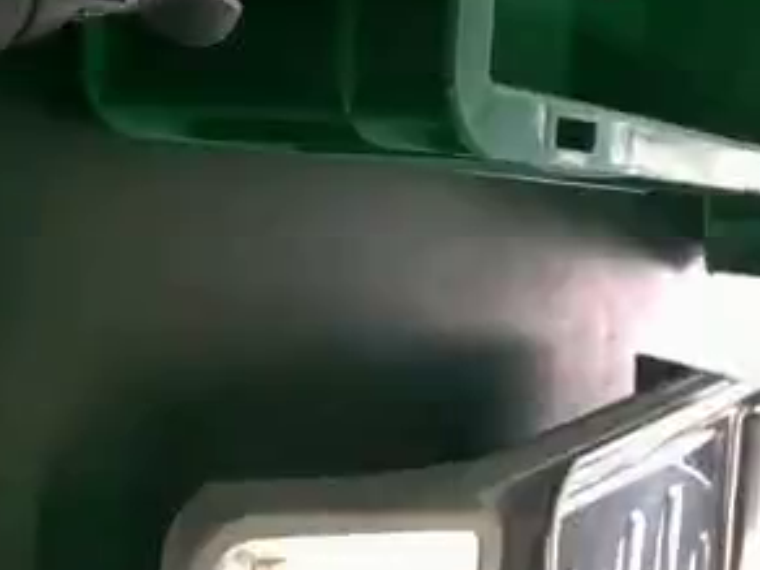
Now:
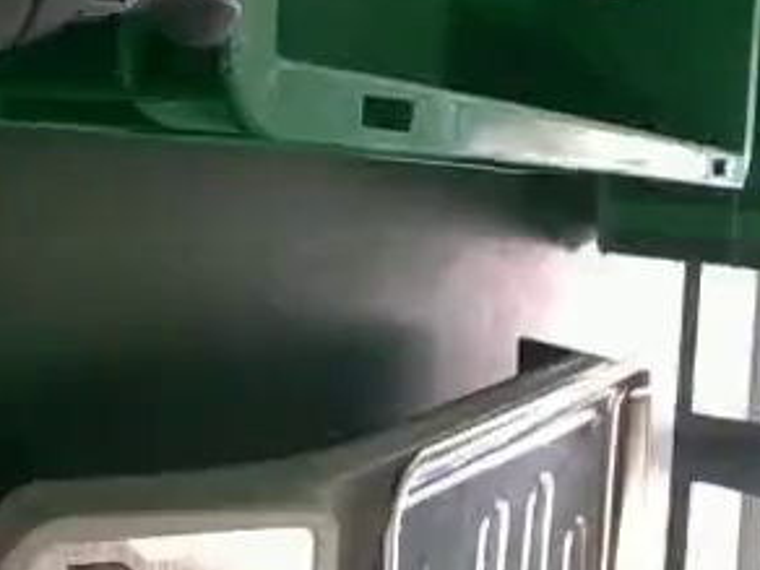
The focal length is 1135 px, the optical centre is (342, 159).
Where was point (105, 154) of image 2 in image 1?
[269, 170]
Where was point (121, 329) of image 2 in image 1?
[280, 338]
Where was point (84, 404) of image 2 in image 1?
[248, 410]
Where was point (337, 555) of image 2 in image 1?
[500, 559]
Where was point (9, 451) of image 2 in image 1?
[183, 453]
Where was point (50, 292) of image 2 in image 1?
[221, 302]
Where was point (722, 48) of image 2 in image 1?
out of view
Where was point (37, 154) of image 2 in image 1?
[212, 170]
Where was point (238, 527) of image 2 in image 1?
[408, 529]
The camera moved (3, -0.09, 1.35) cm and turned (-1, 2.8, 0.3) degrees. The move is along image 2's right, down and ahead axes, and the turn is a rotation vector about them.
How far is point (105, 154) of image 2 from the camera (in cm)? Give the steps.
In image 1: (269, 170)
Lens distortion: small
Without the rotation = (269, 170) rotated by (1, -2.8, -0.3) degrees = (213, 151)
Disparity in x = 213 - 105 = 108 px
Pixels from centre = 213 - 342 = -129 px
Depth = (focal length · move right - pixels from centre · move ahead) / disparity = (1135 · 3 - (-129) · 1.35) / 108 = (3405 - (-174.15)) / 108 = 3579.15 / 108 = 33.1 cm
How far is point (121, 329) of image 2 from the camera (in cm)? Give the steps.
In image 1: (280, 338)
Lens distortion: small
Without the rotation = (280, 338) rotated by (1, -2.8, -0.3) degrees = (225, 319)
Disparity in x = 225 - 121 = 104 px
Pixels from centre = 225 - 342 = -117 px
Depth = (focal length · move right - pixels from centre · move ahead) / disparity = (1135 · 3 - (-117) · 1.35) / 104 = (3405 - (-157.95)) / 104 = 3562.95 / 104 = 34.3 cm
